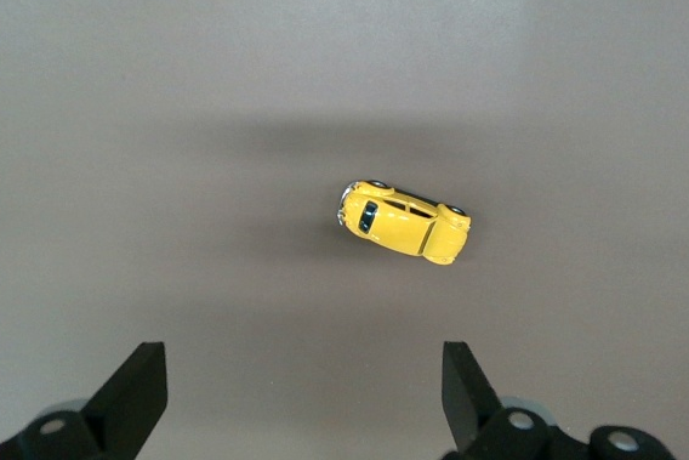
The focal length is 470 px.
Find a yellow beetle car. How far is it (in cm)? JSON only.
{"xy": [405, 222], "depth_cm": 36.7}
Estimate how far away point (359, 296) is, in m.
0.427
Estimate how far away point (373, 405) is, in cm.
45.5
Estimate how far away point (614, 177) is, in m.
0.385
